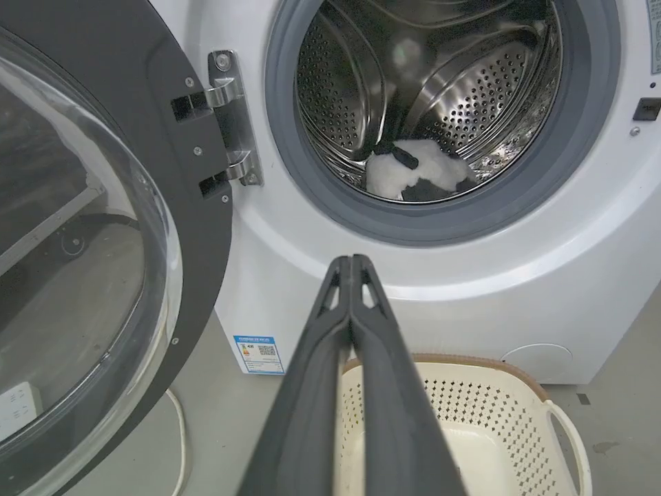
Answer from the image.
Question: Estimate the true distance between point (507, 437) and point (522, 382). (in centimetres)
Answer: 11

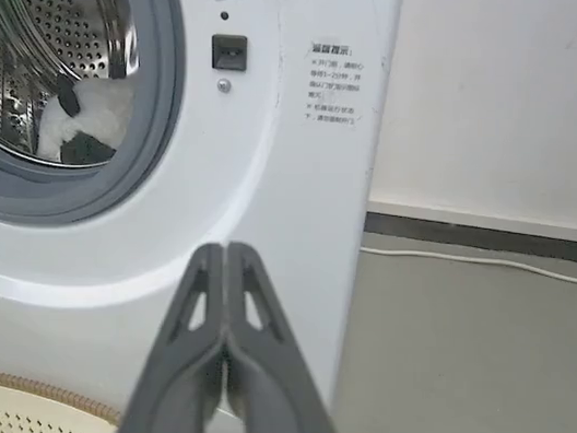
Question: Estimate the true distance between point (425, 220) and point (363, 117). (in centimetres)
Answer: 68

